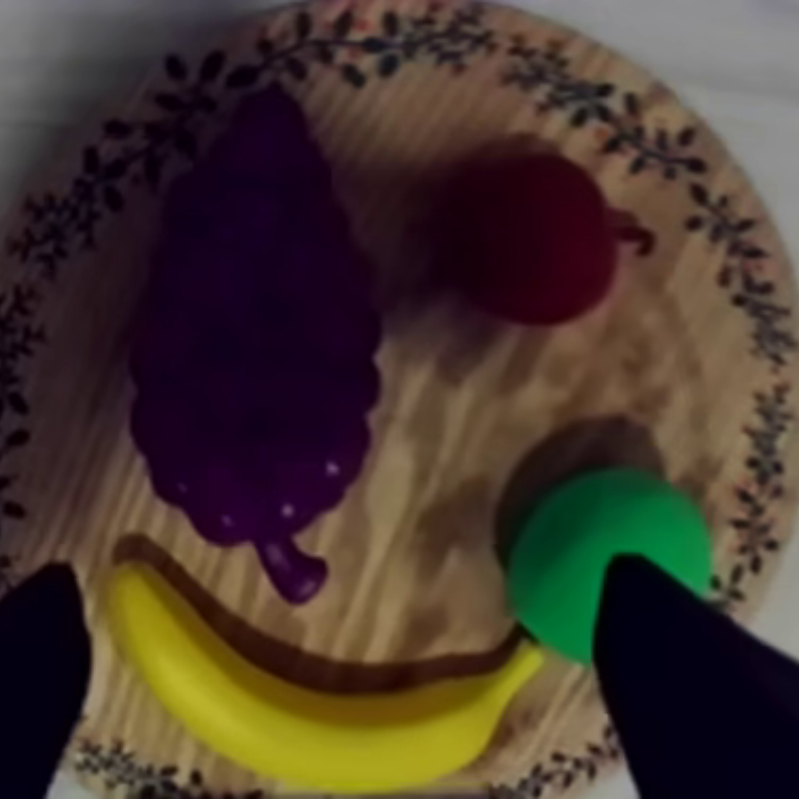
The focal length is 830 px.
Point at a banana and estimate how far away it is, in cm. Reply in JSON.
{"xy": [319, 706], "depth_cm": 24.8}
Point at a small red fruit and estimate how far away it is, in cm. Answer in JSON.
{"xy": [532, 236], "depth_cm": 20.4}
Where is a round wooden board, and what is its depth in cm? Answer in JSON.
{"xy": [426, 426], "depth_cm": 25.3}
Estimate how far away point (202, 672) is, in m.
0.230
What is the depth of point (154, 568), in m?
0.234
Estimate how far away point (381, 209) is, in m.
0.228
